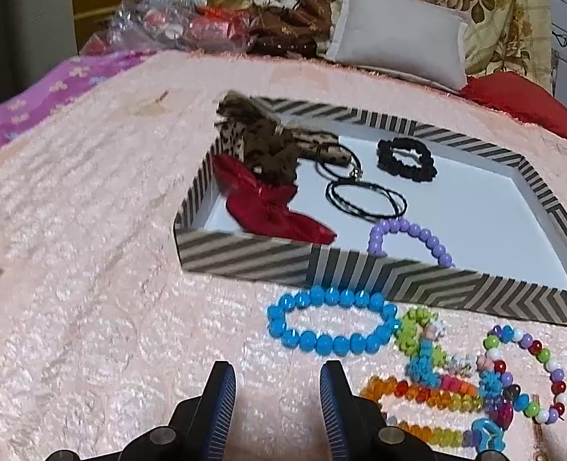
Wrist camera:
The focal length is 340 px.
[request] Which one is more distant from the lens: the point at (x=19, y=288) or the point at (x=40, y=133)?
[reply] The point at (x=40, y=133), it's more distant.
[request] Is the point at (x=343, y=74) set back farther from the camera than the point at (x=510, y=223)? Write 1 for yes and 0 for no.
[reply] 1
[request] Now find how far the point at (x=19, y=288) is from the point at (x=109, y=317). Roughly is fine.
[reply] I'd say 8cm.
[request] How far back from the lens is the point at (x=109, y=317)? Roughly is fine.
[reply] Around 18cm.
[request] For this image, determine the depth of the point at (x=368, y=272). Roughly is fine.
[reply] It's roughly 19cm from the lens.
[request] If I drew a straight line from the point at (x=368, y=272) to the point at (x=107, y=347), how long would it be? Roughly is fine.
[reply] It's about 15cm.
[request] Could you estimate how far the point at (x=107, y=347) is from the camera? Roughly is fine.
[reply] Depth: 16cm.
